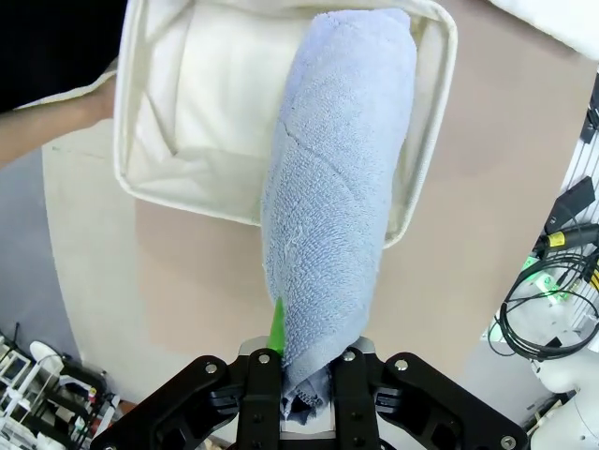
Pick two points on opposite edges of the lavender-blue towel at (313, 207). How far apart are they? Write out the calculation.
True size ~ 5.7 cm
Edge pixels: (264, 197), (387, 224)
Size in the image = sqrt((387 - 264)**2 + (224 - 197)**2) = 126 px
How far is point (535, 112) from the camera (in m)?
0.352
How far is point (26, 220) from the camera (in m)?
1.549
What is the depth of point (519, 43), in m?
0.313
